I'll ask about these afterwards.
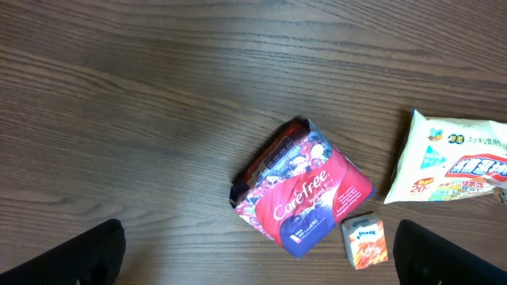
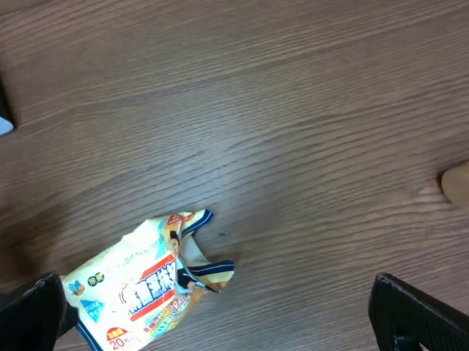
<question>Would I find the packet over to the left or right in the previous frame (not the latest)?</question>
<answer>Right</answer>
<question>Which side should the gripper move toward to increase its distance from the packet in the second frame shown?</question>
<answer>Right</answer>
